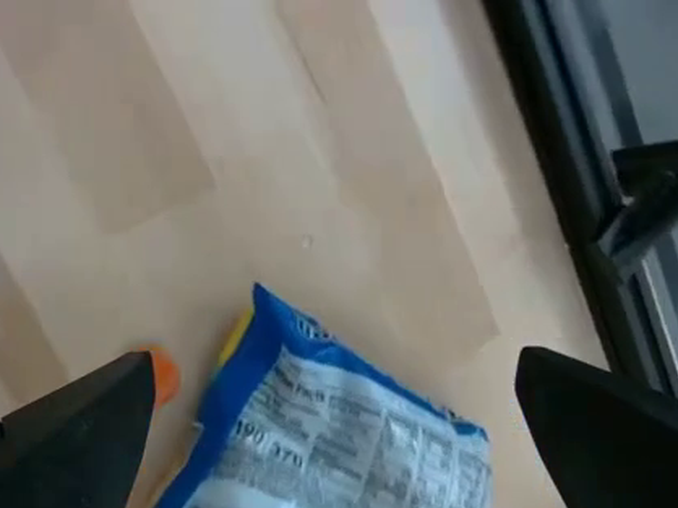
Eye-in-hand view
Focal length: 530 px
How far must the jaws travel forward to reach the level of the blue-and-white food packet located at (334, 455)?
approximately 5 centimeters
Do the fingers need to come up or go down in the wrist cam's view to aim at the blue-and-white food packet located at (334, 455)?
down
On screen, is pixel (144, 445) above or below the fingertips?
below
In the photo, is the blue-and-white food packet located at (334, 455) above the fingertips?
no
